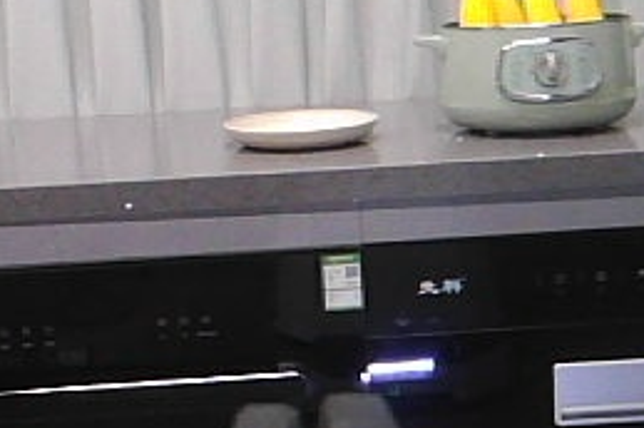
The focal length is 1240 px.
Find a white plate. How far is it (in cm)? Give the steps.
Position in the image: (309, 128)
Endpoints: (230, 135), (374, 123)
Size in pixels = √((374 - 230)² + (135 - 123)²) = 144 px
True size ≈ 17.5 cm
Distance from the camera = focal length × true size / size in pixels = 1240 × 17.5 / 144 = 150.7 cm
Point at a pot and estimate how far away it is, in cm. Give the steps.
Position in the image: (545, 75)
Endpoints: (442, 83), (632, 68)
Size in pixels = √((632 - 442)² + (83 - 68)²) = 191 px
True size ≈ 22.7 cm
Distance from the camera = focal length × true size / size in pixels = 1240 × 22.7 / 191 = 147.4 cm
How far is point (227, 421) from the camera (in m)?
1.39
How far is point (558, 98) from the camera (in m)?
1.44
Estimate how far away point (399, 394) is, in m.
1.40
